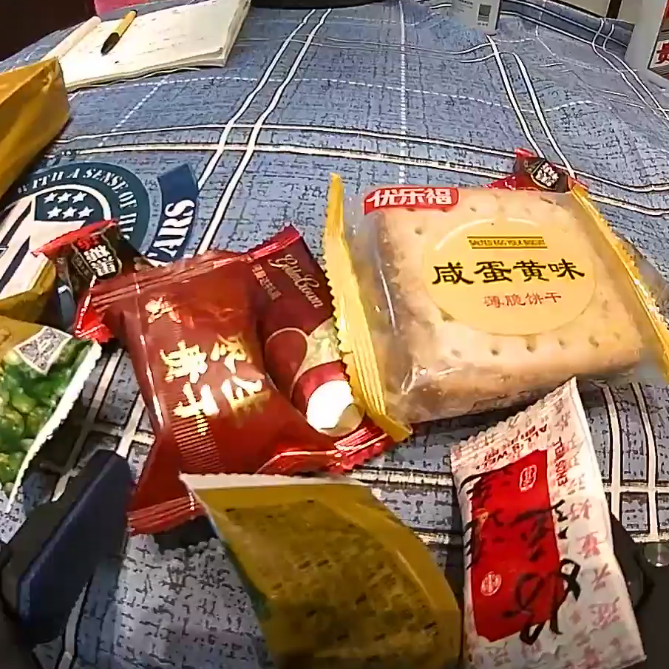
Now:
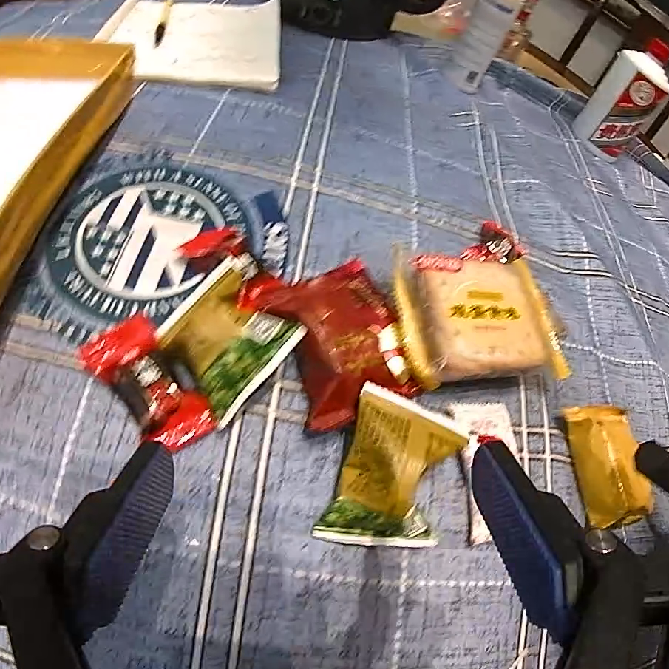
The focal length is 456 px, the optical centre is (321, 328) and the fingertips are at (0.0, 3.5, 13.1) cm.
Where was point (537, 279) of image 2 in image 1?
[612, 224]
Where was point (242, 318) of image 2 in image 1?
[17, 336]
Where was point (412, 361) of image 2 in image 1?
[358, 386]
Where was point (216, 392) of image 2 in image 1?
out of view
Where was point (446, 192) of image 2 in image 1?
[457, 128]
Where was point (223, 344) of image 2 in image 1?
out of view
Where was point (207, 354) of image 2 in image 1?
out of view
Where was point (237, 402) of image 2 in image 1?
[20, 473]
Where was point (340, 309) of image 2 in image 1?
[201, 303]
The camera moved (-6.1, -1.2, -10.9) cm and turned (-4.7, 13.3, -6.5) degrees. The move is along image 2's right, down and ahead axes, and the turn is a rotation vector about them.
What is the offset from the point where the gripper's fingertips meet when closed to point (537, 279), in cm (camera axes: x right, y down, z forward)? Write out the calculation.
Same point in image 1: (612, 224)
Lens distortion: significant, but it mostly cancels in the depth
Corrected for the turn = (612, 224) rotated by (4.7, -13.3, 6.5) degrees = (495, 223)
Parallax in y = 223 − 279 = -56 px
Pixels from centre = 223 − 328 = -105 px
Depth = (focal length × move down − pixels from centre × move ahead) / parallax = (456 × (-1.2) − (-105) × (-10.9)) / (-56) = (-547.2 − 1144.5) / (-56) = -1691.7 / (-56) = 30.2 cm
Right of the camera ≈ 15.6 cm
Down from the camera ≈ -3.5 cm
From the fingertips = (right, down, depth) − fingertips = (15.6, -3.5, 30.2) − (0.0, 3.5, 13.1) = (15.6, -7.0, 17.1) cm
If I closed now, would that point be between the fingertips? no
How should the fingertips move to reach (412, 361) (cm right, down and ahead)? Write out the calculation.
Same point in image 1: (358, 386)
Lens distortion: small
Corrected for the turn = (358, 386) rotated by (4.7, -13.3, 6.5) degrees = (247, 346)
Parallax in x = 247 − 412 = -165 px
Pixels from centre = 247 − 321 = -74 px
Depth = (focal length × move right − pixels from centre × move ahead) / parallax = (456 × (-6.1) − (-74) × (-10.9)) / (-165) = (-2781.6 − 806.6) / (-165) = -3588.2 / (-165) = 21.7 cm
Right of the camera ≈ 4.5 cm
Down from the camera ≈ 1.6 cm
From the fingertips = (right, down, depth) − fingertips = (4.5, 1.6, 21.7) − (0.0, 3.5, 13.1) = (4.5, -1.9, 8.6) cm
If I closed now, would that point be between the fingertips? no
